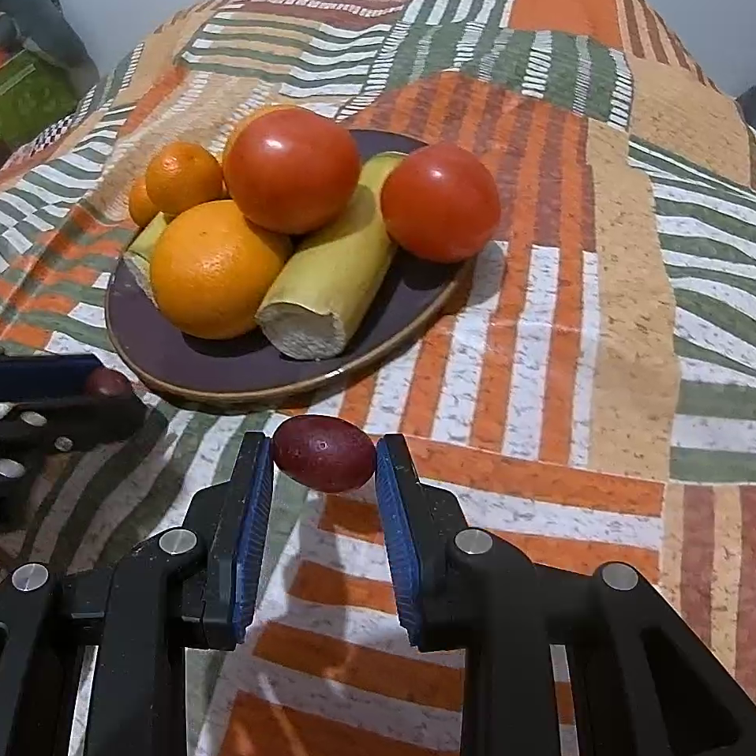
Prompt: Swinging the camera to the right, is the dark purple plate seen at (225, 373) lost from view later or earlier than the middle of the current shot?
Response: earlier

Prompt: Of two statements, 'the dark purple plate seen at (225, 373) is left of the centre' and 'the dark purple plate seen at (225, 373) is right of the centre', which is true, the second or the first?
Response: the first

